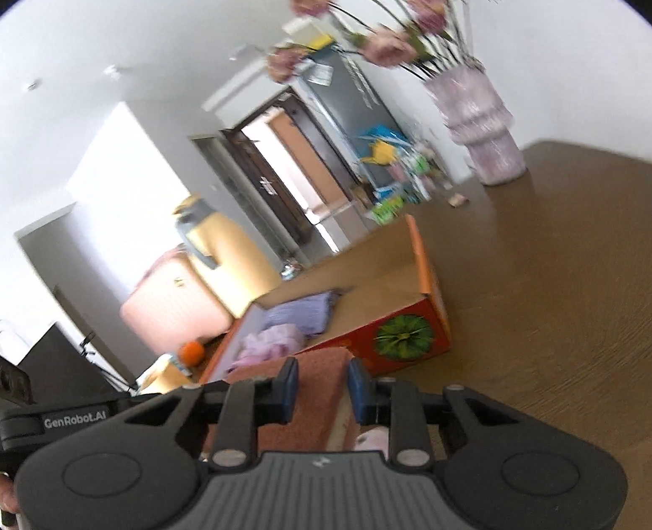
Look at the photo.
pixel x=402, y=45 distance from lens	0.344 meters
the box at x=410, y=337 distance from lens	0.280 meters
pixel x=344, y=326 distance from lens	0.441 meters
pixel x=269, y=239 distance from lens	3.956 meters
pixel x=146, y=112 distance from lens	2.701 meters
